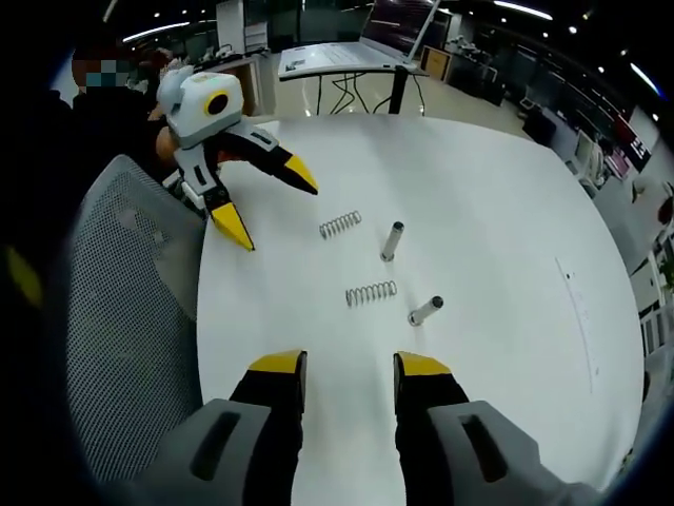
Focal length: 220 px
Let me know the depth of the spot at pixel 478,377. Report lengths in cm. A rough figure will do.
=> approximately 19 centimetres
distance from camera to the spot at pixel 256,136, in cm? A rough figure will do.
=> approximately 21 centimetres
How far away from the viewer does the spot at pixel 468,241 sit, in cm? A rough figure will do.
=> approximately 28 centimetres
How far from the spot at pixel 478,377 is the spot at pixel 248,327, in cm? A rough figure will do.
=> approximately 26 centimetres
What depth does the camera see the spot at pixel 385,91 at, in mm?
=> approximately 2473 millimetres
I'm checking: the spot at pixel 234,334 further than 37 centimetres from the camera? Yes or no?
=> no
